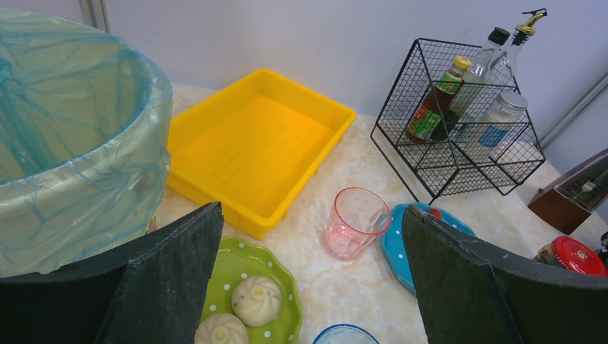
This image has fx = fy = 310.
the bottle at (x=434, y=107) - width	2 inches
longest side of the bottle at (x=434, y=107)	8 inches
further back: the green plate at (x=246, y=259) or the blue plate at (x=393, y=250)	the blue plate
